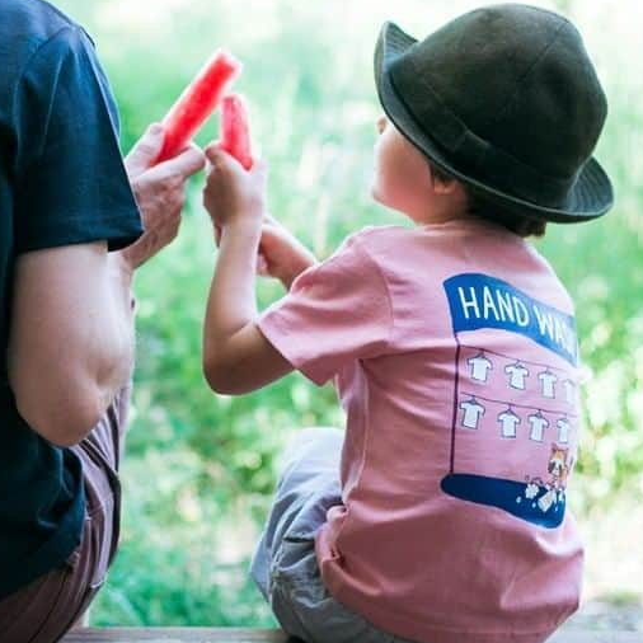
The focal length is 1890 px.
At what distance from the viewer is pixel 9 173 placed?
204cm

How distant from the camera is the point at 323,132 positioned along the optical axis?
5092 millimetres

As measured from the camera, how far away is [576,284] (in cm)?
465

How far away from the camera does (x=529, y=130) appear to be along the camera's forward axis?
7.93 ft

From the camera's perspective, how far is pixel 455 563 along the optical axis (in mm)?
2352

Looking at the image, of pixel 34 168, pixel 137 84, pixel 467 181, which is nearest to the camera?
pixel 34 168

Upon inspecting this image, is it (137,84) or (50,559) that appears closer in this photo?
(50,559)

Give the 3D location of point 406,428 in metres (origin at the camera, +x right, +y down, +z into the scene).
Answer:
(0.10, 0.13, 2.34)

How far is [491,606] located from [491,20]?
29.1 inches

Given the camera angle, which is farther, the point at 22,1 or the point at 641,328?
the point at 641,328

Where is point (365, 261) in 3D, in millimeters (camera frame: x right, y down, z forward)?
(54, -75, 2358)

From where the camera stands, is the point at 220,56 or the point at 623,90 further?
the point at 623,90

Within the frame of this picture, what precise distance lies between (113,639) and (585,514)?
1.88 m

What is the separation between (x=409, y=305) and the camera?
234cm

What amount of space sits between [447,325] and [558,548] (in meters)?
0.32

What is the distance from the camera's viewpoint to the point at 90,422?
211 cm

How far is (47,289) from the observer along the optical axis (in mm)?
2051

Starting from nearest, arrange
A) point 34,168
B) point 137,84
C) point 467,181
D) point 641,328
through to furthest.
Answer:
point 34,168 < point 467,181 < point 641,328 < point 137,84

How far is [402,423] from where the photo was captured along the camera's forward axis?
2346 mm

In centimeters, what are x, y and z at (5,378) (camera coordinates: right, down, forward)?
(-35, 6, 211)

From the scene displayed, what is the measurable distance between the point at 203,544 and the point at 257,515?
0.83 feet

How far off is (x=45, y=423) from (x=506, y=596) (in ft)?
2.10

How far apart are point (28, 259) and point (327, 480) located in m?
0.72
